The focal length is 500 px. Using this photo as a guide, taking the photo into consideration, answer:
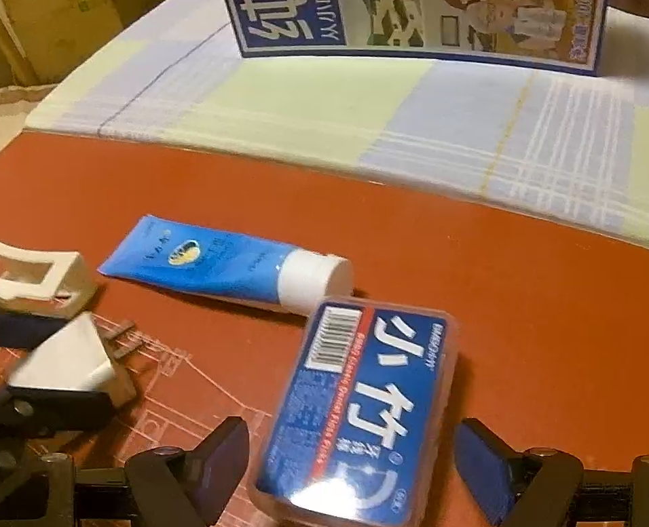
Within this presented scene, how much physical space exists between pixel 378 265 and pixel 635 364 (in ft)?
0.40

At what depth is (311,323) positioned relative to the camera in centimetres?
17.7

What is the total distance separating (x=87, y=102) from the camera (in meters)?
0.40

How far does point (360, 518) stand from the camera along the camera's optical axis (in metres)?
0.12

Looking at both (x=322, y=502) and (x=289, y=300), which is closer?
(x=322, y=502)

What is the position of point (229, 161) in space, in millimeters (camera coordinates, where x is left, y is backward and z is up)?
(59, -306, 63)

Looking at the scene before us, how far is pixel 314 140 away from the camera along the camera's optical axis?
302mm

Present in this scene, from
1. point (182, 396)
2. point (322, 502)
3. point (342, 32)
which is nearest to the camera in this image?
point (322, 502)

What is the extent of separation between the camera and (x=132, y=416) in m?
0.20

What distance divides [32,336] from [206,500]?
14.6 centimetres

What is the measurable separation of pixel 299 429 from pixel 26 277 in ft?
0.60

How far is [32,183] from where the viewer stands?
34.3cm

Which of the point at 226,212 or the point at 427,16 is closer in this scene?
the point at 226,212

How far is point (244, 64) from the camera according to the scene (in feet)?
1.26

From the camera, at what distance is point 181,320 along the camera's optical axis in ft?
0.76

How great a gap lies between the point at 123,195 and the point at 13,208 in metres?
0.10

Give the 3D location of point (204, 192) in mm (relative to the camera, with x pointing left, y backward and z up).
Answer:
(69, -290, 41)

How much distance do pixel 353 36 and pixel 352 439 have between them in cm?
30.5

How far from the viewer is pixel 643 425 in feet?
0.53

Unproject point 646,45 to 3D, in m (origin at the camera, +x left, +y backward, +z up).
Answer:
(-0.263, -0.336, 0.189)

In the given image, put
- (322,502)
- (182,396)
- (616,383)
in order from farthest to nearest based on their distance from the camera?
1. (182,396)
2. (616,383)
3. (322,502)

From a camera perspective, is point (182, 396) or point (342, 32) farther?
point (342, 32)

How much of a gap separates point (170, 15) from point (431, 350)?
0.50 m
